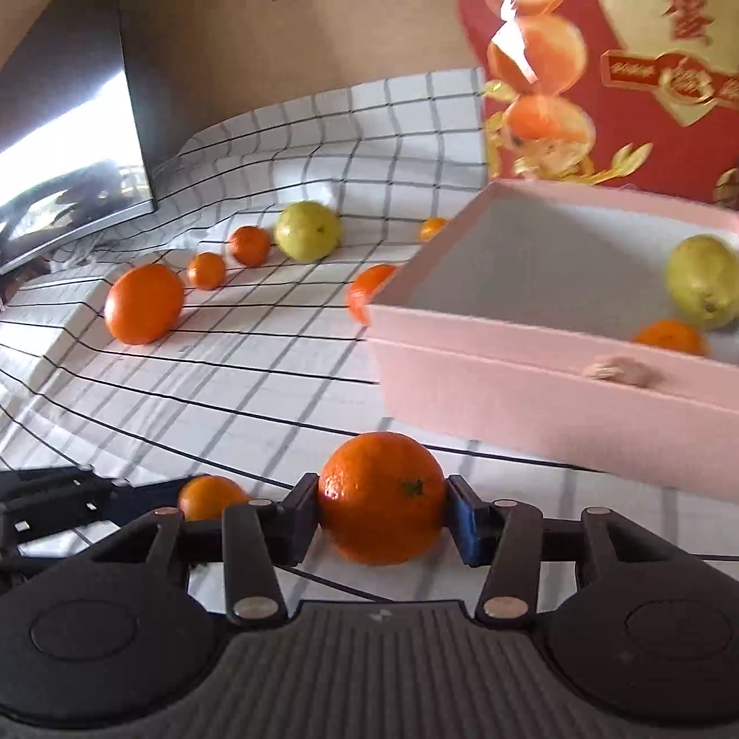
Before I do anything, I need to know how wide the larger mandarin is. No need to be exact. Reply in plain English. -> The larger mandarin: about 4 centimeters.
Between the larger mandarin @ [381, 495] and the yellow-green guava @ [708, 282], how far is it? No need to be exact. Reply in plain English. -> Straight line: 22 centimeters.
Where along the depth axis is the yellow-green guava, counting from the camera? No need to be exact. Reply in plain English. -> The depth is 19 centimeters.
Is the larger mandarin or the small tangerine the nearer one? Reply in plain English. -> Closer: the larger mandarin
How far away from the viewer does the pink box sit? No need to be exact. Reply in plain English. -> Depth: 15 centimeters.
